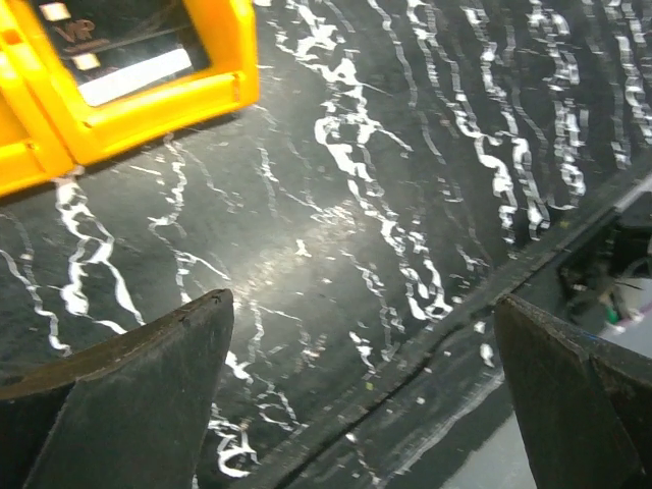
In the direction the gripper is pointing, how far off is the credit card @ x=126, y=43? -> Roughly 20 cm ahead of the tips.
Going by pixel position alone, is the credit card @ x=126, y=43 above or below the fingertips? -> In the image, the credit card @ x=126, y=43 is above the fingertips.
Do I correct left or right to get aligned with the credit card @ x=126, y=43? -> Should be left.
